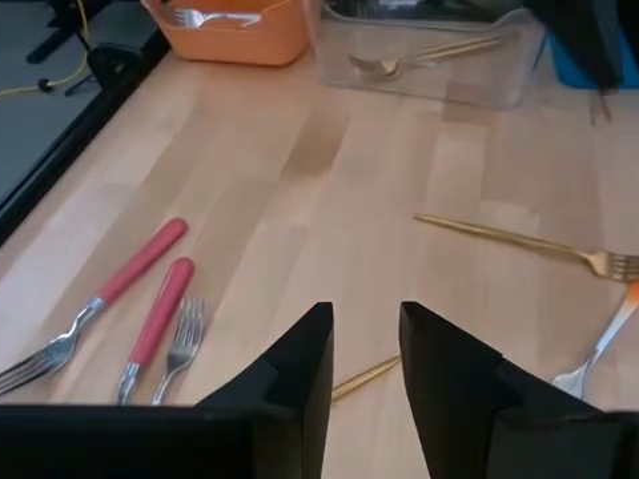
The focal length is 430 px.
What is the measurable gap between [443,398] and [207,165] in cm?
40.7

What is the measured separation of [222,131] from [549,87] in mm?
351

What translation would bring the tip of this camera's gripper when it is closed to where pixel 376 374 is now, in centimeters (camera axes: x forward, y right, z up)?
(18.3, 2.7, -7.2)

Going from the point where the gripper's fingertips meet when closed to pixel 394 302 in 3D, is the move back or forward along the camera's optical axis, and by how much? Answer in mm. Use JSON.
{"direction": "forward", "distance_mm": 214}

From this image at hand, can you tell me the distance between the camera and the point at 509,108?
436 millimetres

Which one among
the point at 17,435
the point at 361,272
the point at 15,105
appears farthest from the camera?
the point at 15,105

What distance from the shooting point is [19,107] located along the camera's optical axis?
222.9cm

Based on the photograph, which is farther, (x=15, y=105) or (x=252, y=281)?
(x=15, y=105)

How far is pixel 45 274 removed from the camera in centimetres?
38.4

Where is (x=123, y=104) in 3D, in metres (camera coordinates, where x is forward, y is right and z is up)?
(0.532, -0.242, 0.166)

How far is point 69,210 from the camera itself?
0.430 m

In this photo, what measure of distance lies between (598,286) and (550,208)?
77mm

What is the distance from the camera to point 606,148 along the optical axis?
38.8cm

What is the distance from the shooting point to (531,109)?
1.417 feet

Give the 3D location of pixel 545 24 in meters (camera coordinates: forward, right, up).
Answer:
(0.214, 0.114, 0.108)

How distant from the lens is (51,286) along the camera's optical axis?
0.375 metres

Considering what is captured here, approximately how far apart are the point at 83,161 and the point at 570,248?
1.593 ft

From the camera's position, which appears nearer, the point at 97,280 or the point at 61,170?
the point at 97,280

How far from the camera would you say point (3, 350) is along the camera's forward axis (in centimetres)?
34.2

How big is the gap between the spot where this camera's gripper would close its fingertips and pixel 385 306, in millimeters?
219

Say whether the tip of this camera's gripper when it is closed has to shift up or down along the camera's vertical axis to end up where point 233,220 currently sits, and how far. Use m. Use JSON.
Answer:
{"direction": "up", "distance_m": 0.038}

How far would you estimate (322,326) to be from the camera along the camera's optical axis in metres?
0.089

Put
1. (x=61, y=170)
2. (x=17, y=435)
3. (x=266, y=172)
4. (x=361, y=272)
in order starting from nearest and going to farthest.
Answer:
(x=17, y=435)
(x=361, y=272)
(x=266, y=172)
(x=61, y=170)

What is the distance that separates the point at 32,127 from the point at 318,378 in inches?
99.69

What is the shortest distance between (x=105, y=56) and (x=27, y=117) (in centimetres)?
202.4

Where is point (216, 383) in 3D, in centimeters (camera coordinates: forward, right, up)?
(30.3, -7.3, -10.2)
